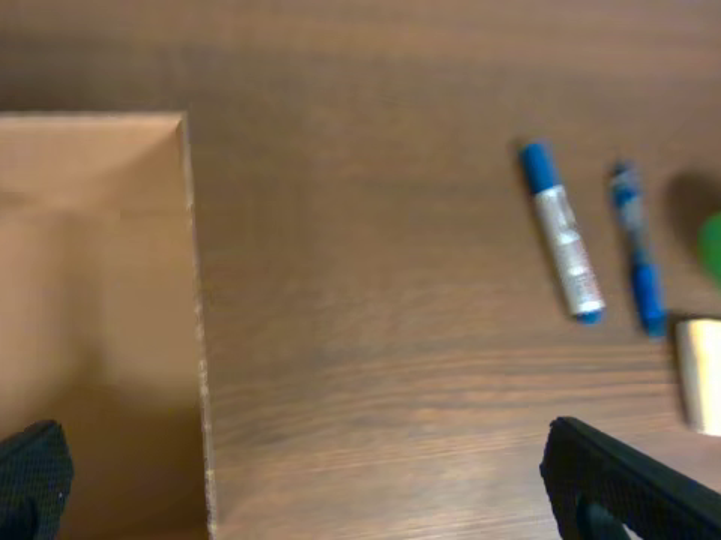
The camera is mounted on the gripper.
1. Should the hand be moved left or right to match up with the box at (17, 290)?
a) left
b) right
a) left
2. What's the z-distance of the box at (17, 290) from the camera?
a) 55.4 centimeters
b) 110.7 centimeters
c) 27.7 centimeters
c) 27.7 centimeters
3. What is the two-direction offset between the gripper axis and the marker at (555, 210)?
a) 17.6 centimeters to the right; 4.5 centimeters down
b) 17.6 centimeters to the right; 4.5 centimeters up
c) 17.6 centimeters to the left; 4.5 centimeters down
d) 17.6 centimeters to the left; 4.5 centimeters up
a) 17.6 centimeters to the right; 4.5 centimeters down
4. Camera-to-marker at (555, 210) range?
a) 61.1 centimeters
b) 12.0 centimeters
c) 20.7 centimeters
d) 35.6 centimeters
d) 35.6 centimeters
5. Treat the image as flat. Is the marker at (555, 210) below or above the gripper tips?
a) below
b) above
b) above
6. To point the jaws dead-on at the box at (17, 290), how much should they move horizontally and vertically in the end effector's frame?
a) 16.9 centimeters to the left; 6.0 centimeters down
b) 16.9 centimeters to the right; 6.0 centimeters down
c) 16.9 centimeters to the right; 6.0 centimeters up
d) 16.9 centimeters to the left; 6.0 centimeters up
a) 16.9 centimeters to the left; 6.0 centimeters down
